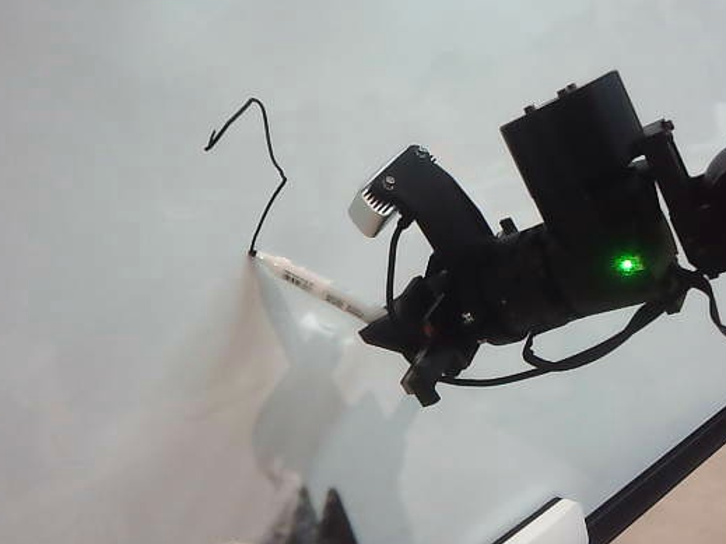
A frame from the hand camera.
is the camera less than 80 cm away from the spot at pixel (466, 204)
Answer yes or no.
yes
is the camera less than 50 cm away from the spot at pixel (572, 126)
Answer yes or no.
yes
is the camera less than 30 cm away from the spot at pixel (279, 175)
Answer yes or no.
no
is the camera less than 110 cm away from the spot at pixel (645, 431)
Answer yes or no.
yes
